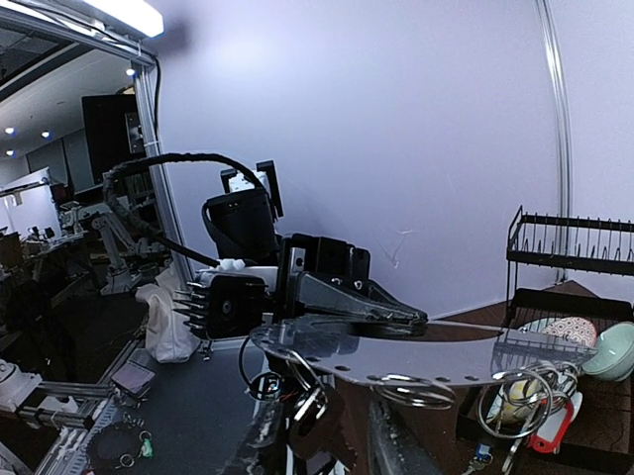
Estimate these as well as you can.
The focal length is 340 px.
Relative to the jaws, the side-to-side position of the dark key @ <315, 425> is 0.003 m left.
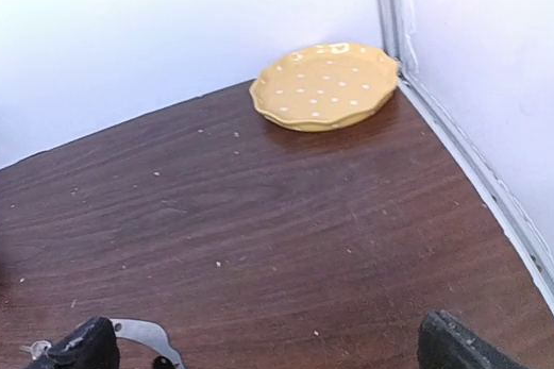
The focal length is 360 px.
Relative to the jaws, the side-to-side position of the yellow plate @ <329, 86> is 0.085 m right.
